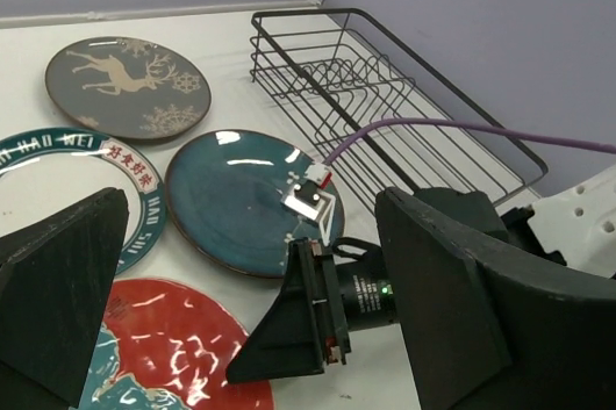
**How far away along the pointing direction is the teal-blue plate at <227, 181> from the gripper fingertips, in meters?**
0.227m from the fingertips.

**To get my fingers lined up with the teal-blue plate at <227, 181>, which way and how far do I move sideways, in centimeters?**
About 4.3cm to the left, I think.

